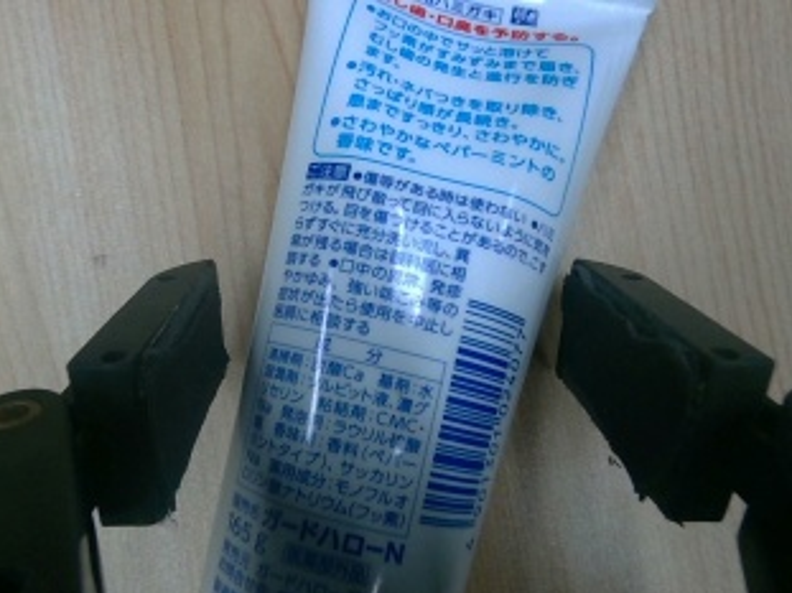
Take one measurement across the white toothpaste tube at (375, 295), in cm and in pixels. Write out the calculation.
Real size ≈ 4.4 cm
Opposite edges: (264, 275), (537, 325)
Apparent size = √((537 − 264)² + (325 − 275)²) = 278 px
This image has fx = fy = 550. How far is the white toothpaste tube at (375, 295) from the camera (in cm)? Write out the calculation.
Depth = focal length × real size ÷ apparent size = 550 × 4.4 ÷ 278 = 8.7 cm
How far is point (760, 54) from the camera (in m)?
0.11
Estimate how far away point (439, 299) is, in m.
0.08
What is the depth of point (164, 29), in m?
0.11
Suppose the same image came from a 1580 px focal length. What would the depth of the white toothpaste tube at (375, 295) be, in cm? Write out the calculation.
Depth = focal length × real size ÷ apparent size = 1580 × 4.4 ÷ 278 = 25.0 cm
